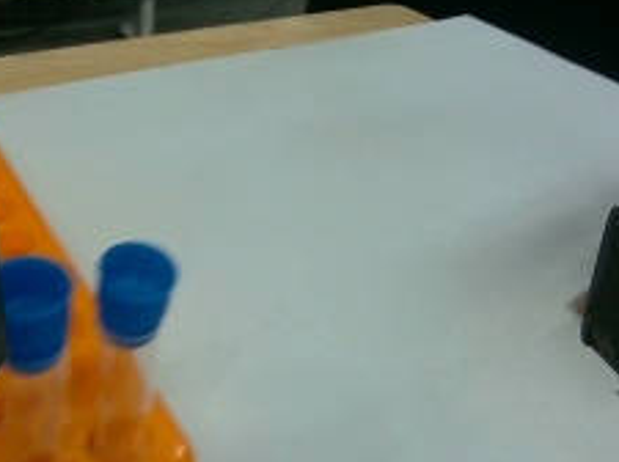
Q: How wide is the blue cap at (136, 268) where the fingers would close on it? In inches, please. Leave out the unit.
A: 0.5
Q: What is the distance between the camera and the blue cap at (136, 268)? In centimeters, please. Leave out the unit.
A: 12.4
